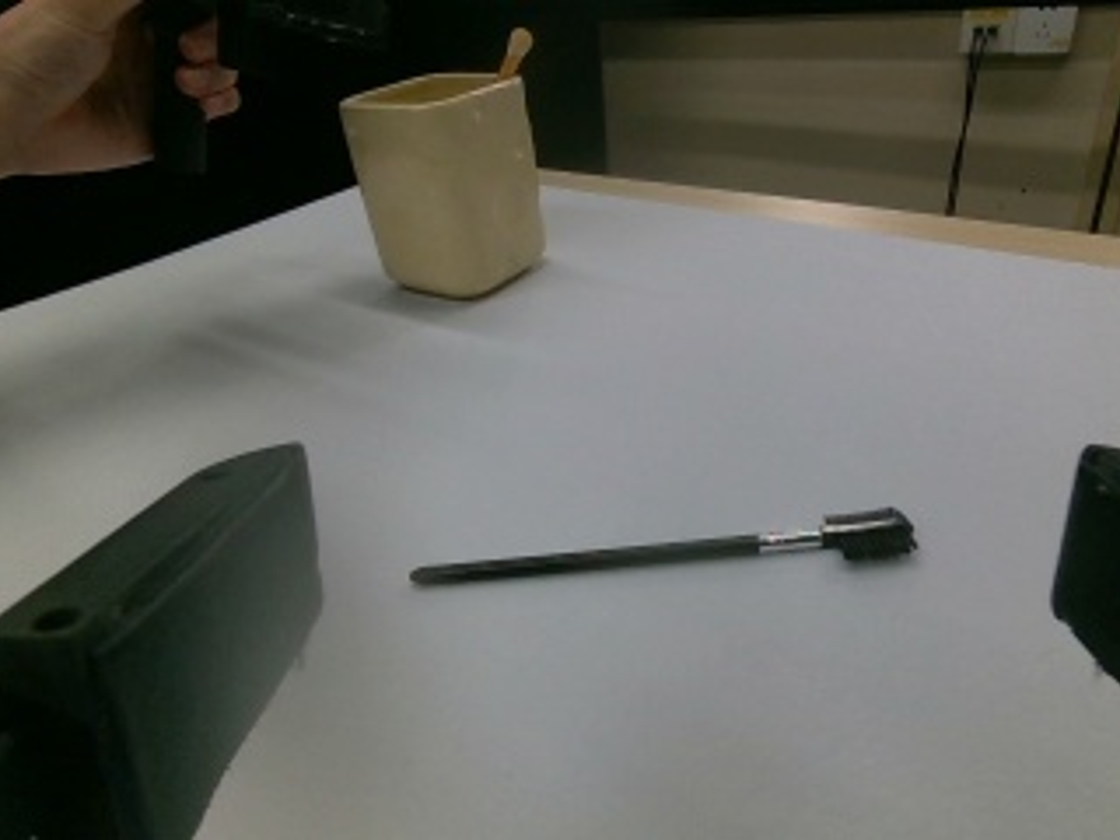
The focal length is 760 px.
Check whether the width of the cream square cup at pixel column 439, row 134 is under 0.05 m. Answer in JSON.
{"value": false}
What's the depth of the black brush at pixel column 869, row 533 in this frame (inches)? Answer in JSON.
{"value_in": 9.4}
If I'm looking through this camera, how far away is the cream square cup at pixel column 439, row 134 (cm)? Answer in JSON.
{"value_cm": 38.6}
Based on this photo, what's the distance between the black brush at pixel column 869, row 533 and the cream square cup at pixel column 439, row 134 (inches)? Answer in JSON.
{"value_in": 11.3}
